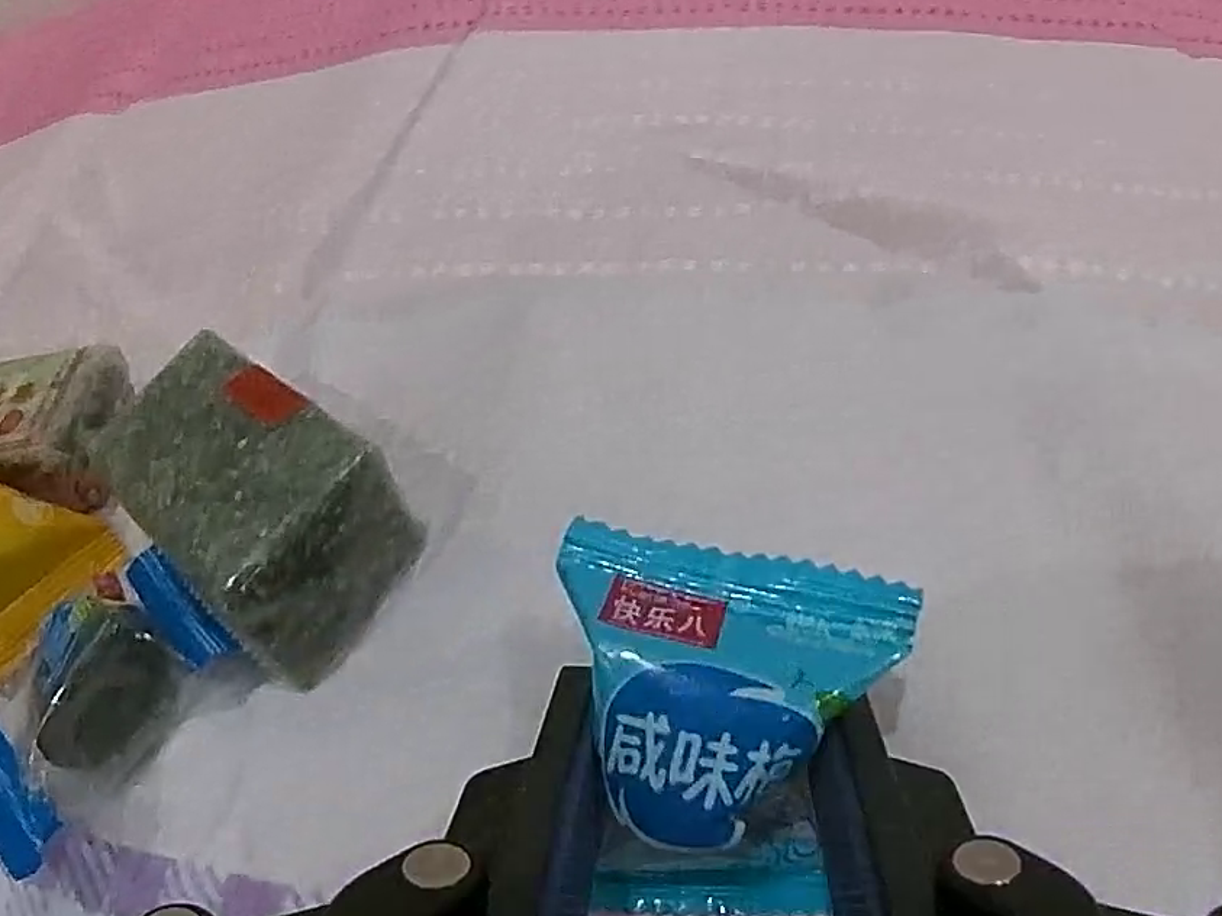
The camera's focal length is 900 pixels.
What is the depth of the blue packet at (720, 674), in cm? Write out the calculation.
Real size ≈ 3.7 cm
Opposite edges: (686, 850), (744, 556)
Apparent size = √((744 - 686)² + (850 - 556)²) = 300 px
Depth = focal length · real size / apparent size = 900 · 3.7 / 300 = 11.1 cm
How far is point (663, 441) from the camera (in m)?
0.162
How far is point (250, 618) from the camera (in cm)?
12.4
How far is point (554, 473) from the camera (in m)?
0.159
